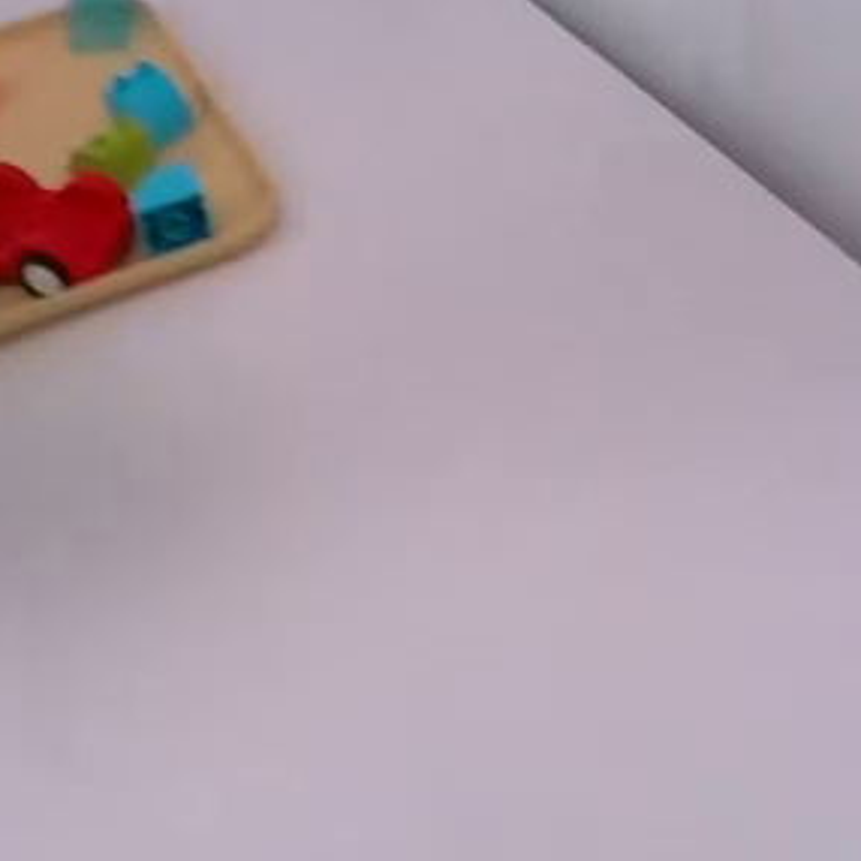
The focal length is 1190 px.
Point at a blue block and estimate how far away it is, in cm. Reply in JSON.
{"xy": [146, 97], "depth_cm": 58.9}
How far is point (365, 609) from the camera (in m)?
0.39
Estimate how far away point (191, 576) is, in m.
0.41
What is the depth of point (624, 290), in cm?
48.6
